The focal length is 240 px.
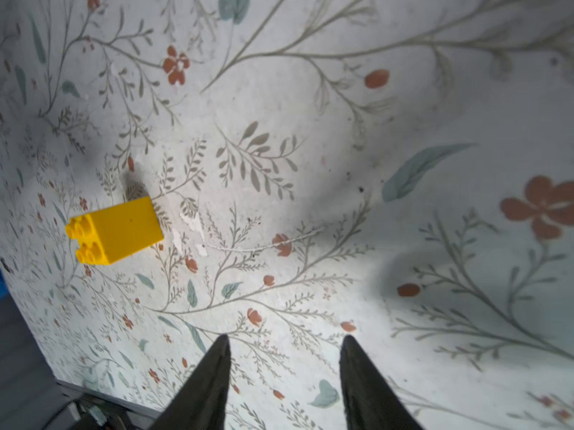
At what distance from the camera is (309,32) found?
0.090m

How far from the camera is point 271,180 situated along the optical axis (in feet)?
0.389

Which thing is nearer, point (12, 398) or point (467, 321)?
point (467, 321)

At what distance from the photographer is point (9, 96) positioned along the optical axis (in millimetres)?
241

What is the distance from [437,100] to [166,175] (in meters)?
0.150

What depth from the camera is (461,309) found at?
3.68 inches

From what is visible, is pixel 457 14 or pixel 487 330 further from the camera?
pixel 487 330

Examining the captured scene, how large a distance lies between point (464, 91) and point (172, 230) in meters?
0.174

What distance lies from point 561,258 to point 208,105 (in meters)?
0.150

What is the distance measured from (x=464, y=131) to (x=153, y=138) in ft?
0.533

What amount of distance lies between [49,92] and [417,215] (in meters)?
0.286

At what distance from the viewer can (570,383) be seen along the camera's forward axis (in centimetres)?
8.3

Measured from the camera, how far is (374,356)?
12.0 cm

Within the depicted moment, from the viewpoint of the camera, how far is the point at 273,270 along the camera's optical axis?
0.135 metres

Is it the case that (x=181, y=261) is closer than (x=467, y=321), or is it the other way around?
(x=467, y=321)

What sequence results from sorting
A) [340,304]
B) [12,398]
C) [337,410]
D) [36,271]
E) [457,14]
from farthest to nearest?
[12,398]
[36,271]
[337,410]
[340,304]
[457,14]

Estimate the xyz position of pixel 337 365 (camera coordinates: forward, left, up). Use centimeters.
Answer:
(13.3, -2.8, -7.7)

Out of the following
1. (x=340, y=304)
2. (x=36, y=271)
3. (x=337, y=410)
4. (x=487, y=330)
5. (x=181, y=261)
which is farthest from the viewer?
(x=36, y=271)

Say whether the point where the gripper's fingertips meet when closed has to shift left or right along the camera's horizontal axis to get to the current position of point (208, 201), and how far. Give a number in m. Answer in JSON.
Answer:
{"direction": "left", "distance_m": 0.048}

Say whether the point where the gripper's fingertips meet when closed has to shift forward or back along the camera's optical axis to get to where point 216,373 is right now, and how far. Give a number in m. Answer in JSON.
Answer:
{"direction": "back", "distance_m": 0.021}

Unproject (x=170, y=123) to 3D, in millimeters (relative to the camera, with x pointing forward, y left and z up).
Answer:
(141, 68, 50)

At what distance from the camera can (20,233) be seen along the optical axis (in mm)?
368

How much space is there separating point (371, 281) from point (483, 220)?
0.047 m

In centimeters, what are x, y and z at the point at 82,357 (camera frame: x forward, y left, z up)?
(39.6, 33.2, -21.6)

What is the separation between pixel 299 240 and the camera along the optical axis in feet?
0.397

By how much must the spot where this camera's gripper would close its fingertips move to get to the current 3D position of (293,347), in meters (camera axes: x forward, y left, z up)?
(0.050, -0.003, -0.025)

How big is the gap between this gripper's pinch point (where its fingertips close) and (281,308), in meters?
0.046
